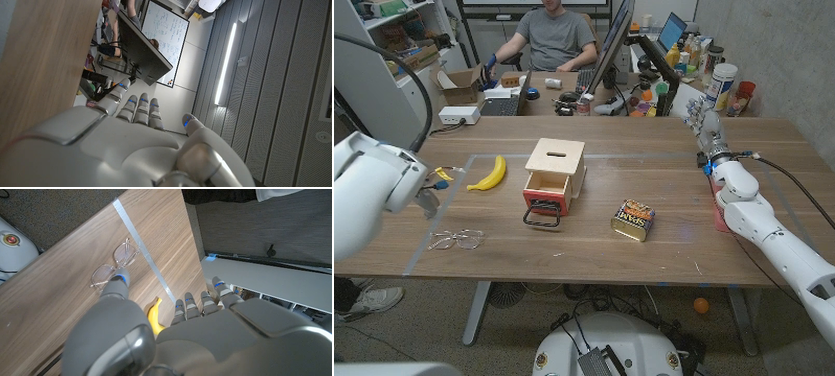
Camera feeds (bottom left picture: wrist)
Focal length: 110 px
Question: Range to point [94, 196]? In cm, please. Format: JSON
Answer: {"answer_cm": 89.3}

Question: how about the yellow banana at pixel [154, 316], is it farther than 30 cm from the camera
Format: JSON
Answer: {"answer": true}

Question: Estimate the real-world distance between point [94, 196] and the yellow banana at pixel [154, 316]. In cm, please. Format: JSON
Answer: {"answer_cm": 102.3}

Question: Looking at this photo, would you say point [66, 296] is nearer to the camera than point [222, 215]? Format: JSON
Answer: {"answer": true}

Question: If you stretched a string from point [66, 296] straight to point [257, 241], how long would it be? In cm, please. Format: JSON
Answer: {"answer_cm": 187.9}

Question: What depth would a depth sensor at the camera report for point [244, 244]? In cm, please. Format: JSON
Answer: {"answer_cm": 158.0}

